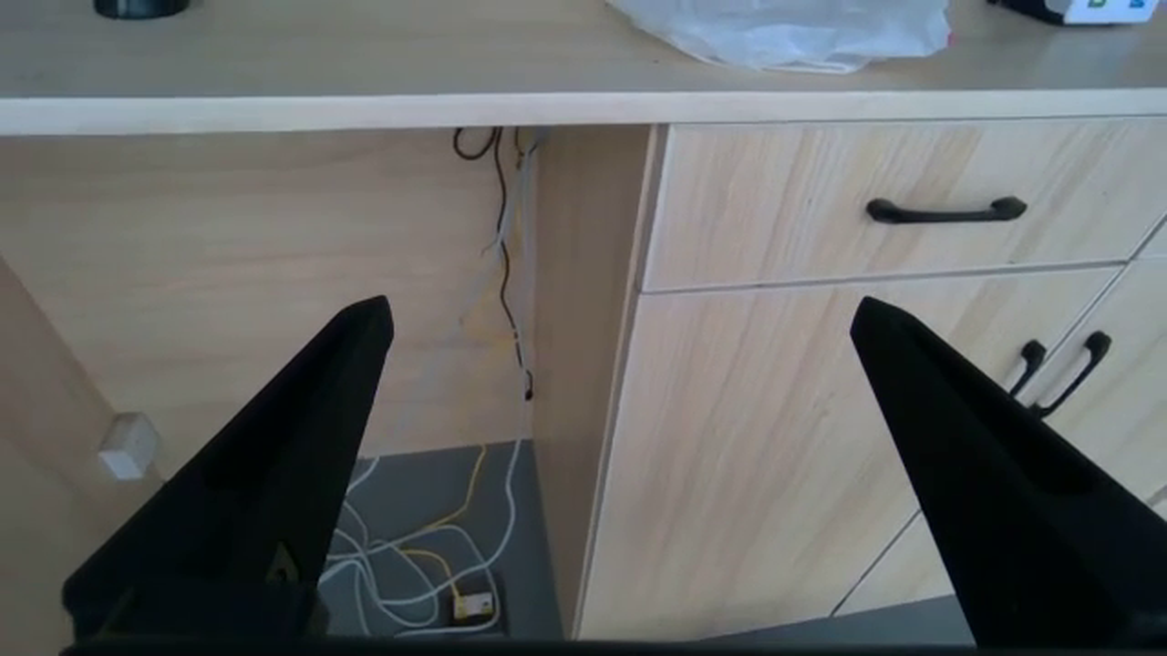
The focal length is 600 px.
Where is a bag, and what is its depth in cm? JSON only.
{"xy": [795, 35], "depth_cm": 36.4}
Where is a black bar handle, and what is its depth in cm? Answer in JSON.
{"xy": [1034, 352], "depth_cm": 58.5}
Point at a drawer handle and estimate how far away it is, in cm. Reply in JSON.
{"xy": [1007, 208], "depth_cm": 44.1}
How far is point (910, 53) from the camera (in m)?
0.368
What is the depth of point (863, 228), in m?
0.440
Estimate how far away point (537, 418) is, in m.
1.126
